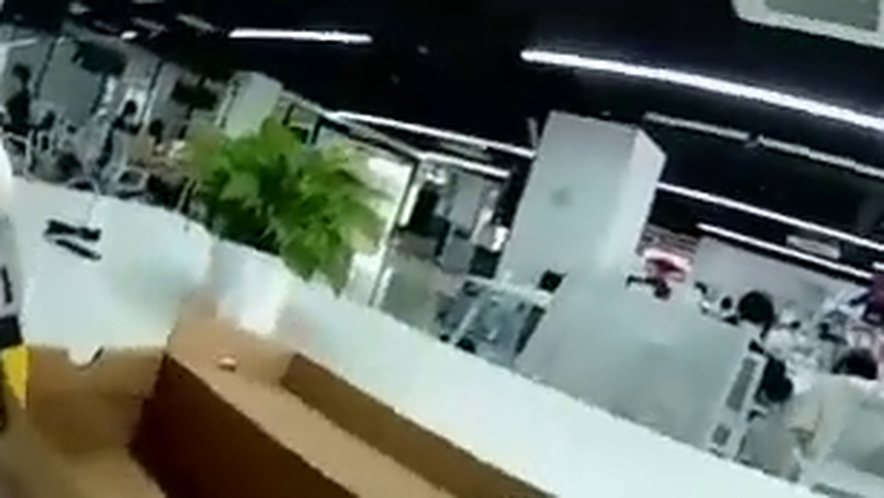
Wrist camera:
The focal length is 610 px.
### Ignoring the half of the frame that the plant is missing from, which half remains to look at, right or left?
left

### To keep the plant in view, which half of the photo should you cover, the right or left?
right

